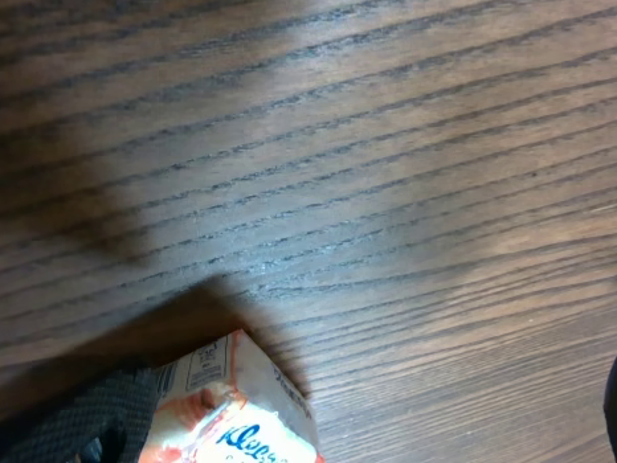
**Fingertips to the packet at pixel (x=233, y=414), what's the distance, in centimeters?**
approx. 4.0 centimeters

